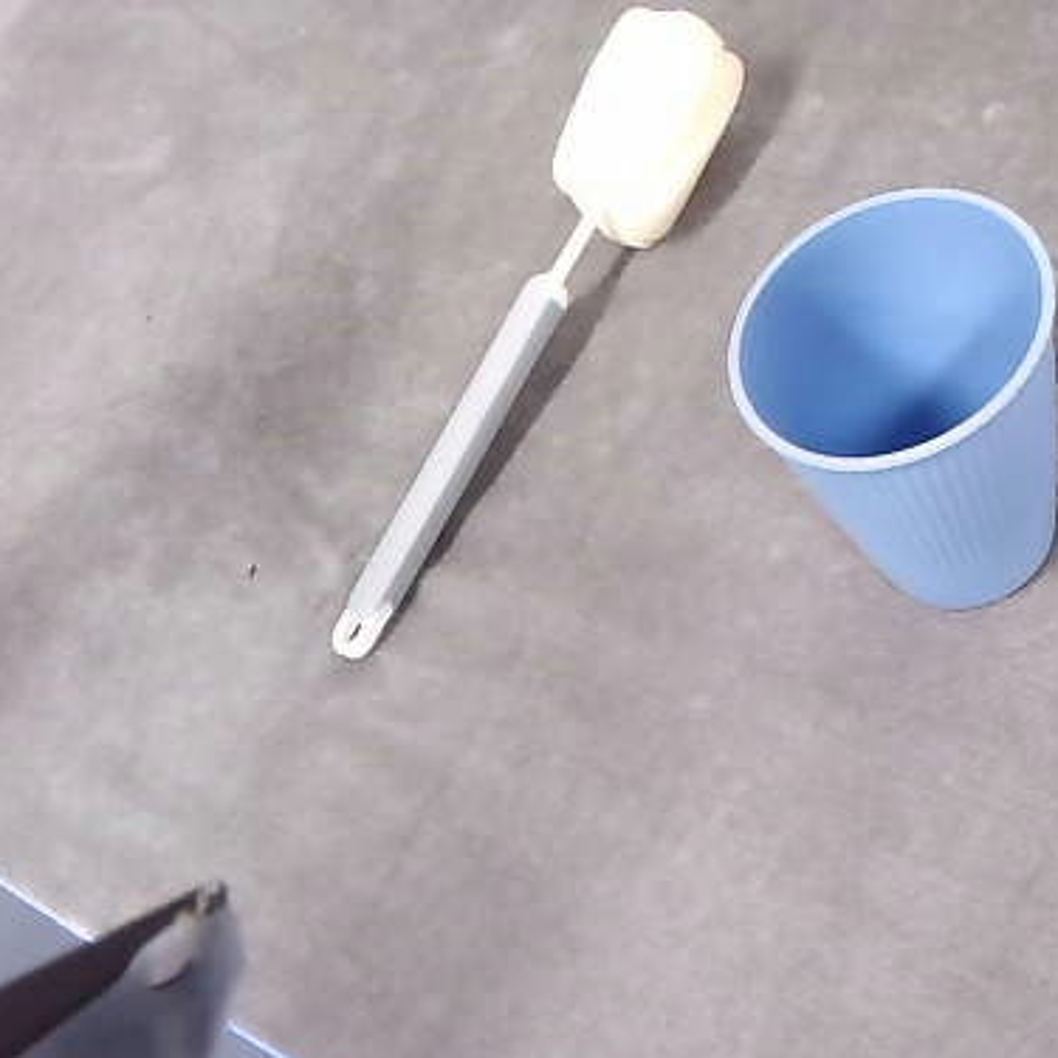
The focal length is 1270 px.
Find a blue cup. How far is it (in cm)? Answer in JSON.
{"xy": [895, 337], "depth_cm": 36.9}
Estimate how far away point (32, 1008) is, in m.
0.090
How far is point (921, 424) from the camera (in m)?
0.404
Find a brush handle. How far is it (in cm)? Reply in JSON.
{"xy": [531, 323], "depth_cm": 49.1}
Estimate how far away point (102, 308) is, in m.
0.628
